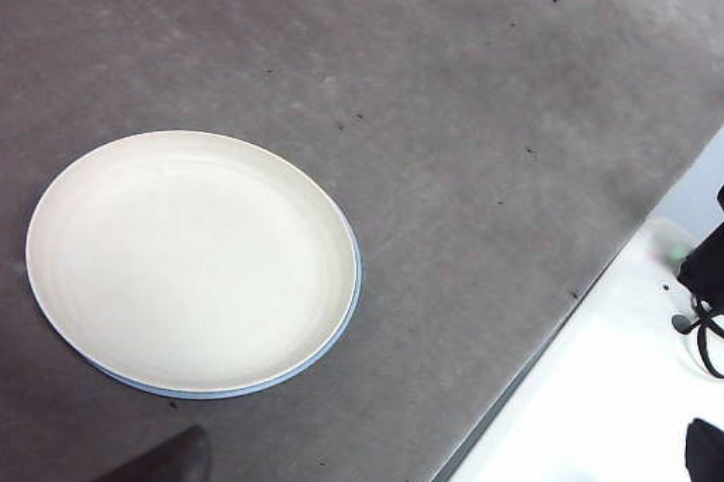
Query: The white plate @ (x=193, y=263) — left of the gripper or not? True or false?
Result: true
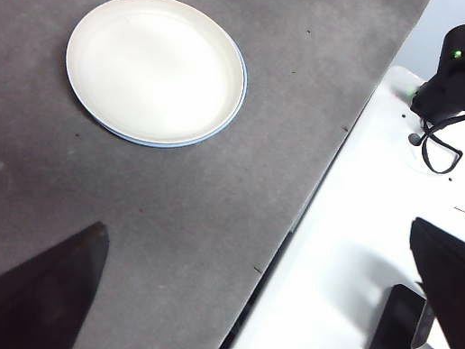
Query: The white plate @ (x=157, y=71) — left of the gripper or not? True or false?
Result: true
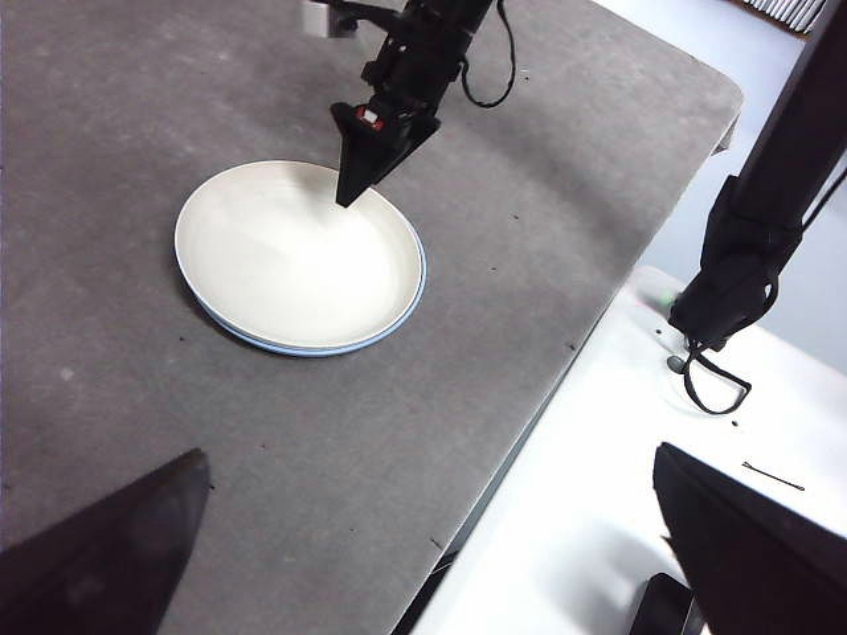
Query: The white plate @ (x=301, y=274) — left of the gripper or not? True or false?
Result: true
